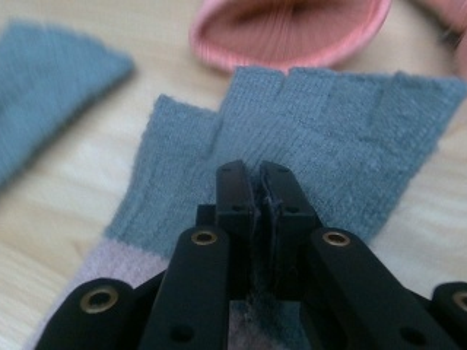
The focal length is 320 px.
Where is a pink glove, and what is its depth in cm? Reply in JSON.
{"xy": [280, 34], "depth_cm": 16.7}
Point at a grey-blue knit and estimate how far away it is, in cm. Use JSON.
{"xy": [47, 69], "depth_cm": 17.2}
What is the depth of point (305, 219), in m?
0.07
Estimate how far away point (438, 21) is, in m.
0.21
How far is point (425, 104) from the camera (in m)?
0.10
